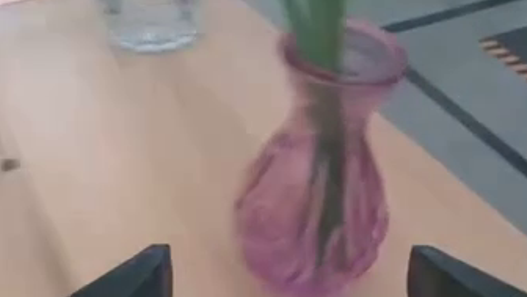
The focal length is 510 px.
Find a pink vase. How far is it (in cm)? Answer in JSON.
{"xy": [311, 205], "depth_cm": 18.4}
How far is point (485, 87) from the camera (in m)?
2.046
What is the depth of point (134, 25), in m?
0.333
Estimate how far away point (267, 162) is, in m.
0.197
